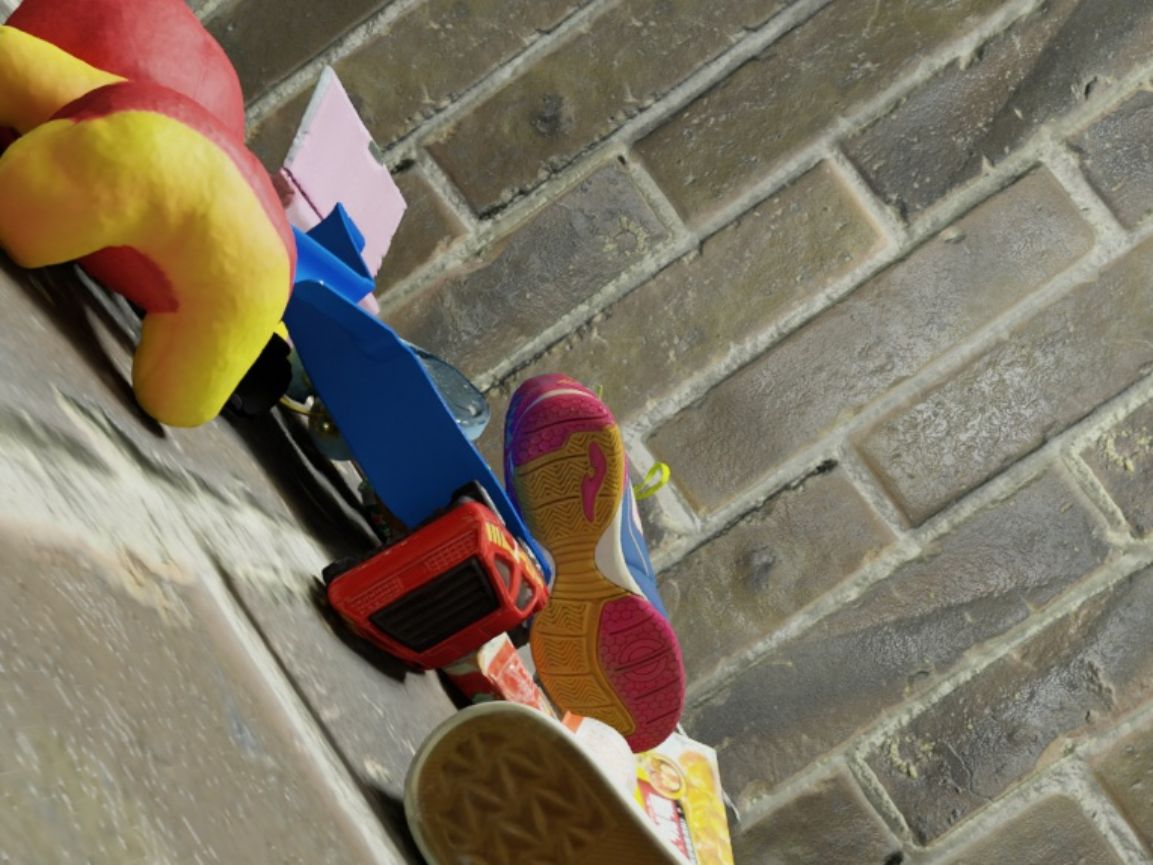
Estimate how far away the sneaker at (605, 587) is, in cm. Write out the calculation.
Edges: (531, 377), (634, 752)
True size across the line of sight: about 23.7 cm
Size in the image = sqrt((634 - 531)^2 + (752 - 377)^2) = 389 px
Focal length: about 1380 px
Distance = focal length * true size / size in the image = 1380 * 23.7 / 389 = 84.1 cm
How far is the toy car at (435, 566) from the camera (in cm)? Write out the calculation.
Edges: (359, 638), (521, 543)
True size across the line of sight: about 8.9 cm
Size in the image = sqrt((521 - 359)^2 + (638 - 543)^2) = 188 px
Distance = focal length * true size / size in the image = 1380 * 8.9 / 188 = 65.3 cm
